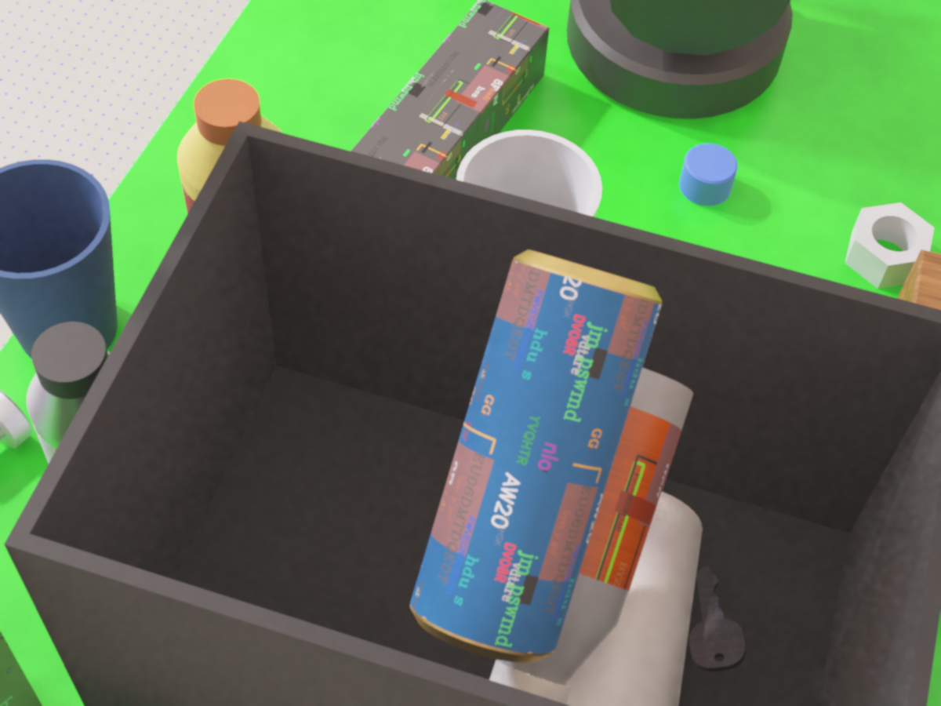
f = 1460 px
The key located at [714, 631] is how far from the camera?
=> 60.2 centimetres
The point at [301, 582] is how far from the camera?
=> 65.9 centimetres
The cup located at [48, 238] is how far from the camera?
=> 71.4 centimetres
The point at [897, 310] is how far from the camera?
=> 55.0 centimetres
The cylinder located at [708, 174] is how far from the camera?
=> 78.2 centimetres
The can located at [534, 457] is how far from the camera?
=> 47.8 centimetres
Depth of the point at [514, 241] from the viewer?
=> 58.7 centimetres
